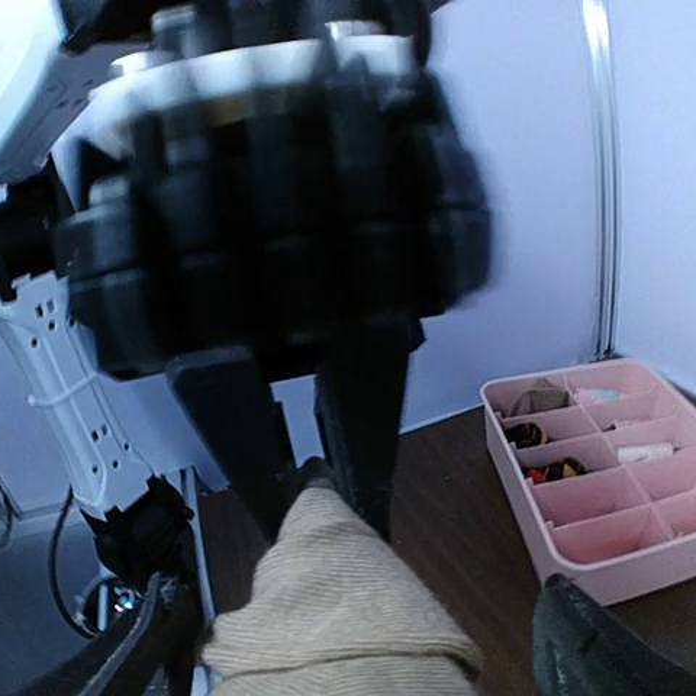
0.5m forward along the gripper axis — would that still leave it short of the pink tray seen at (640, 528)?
no
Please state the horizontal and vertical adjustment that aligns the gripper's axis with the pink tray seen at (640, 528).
right by 10.4in / down by 8.8in
